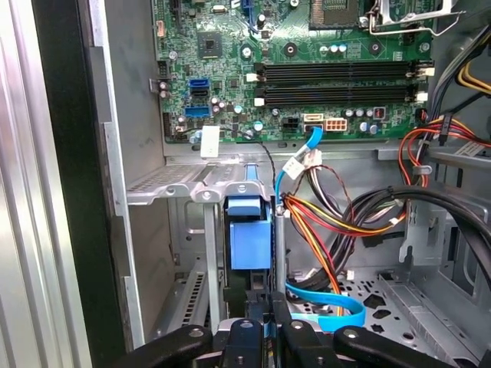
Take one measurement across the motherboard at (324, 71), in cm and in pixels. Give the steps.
Real size ≈ 23.6 cm
Endpoints: (159, 71), (430, 71)
Size in the image = 430 − 159 = 271 px
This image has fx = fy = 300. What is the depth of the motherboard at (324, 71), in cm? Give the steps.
Depth = focal length × real size / size in the image = 300 × 23.6 / 271 = 26.1 cm
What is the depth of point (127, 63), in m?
0.22
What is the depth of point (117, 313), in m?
0.15
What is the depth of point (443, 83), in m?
0.27
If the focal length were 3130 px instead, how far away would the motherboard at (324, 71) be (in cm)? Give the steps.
Depth = focal length × real size / size in the image = 3130 × 23.6 / 271 = 272.6 cm
